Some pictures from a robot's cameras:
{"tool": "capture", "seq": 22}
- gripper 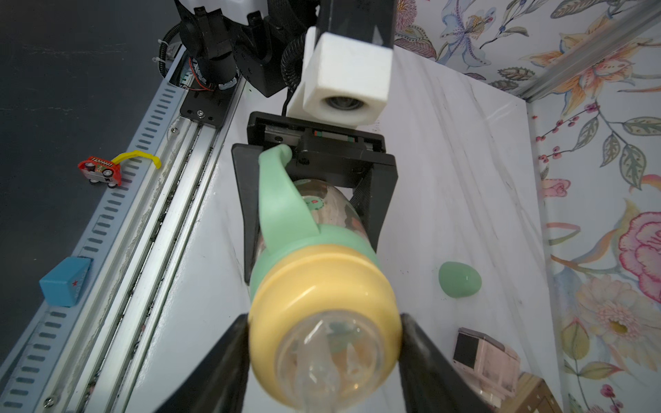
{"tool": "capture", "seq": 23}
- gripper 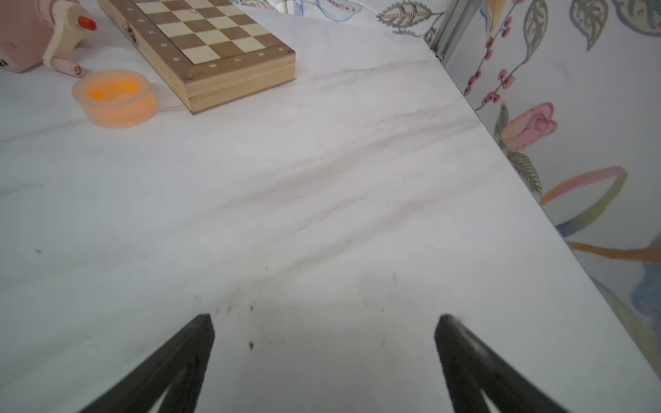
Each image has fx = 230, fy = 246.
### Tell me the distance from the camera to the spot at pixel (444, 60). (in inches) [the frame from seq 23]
18.1

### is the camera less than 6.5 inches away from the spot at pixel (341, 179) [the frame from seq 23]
No.

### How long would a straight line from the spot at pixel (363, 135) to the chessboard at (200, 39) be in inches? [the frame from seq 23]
7.9

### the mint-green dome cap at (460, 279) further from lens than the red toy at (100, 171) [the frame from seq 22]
Yes.

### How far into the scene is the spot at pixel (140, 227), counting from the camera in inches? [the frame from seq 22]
13.2

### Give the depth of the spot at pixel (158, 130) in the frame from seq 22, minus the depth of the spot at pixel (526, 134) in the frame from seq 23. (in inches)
2.7

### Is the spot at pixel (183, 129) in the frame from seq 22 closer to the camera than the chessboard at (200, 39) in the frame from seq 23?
No.

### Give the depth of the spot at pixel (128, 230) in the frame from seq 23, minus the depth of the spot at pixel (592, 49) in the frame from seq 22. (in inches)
-15.0

